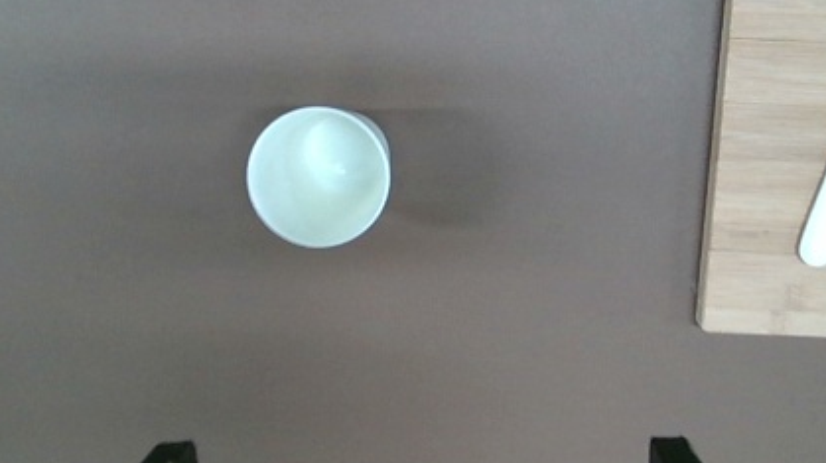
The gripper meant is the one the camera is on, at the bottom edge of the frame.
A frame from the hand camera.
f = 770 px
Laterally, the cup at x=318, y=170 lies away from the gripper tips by 8.5 cm to the left.
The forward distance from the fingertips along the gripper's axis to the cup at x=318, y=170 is 32.9 cm.
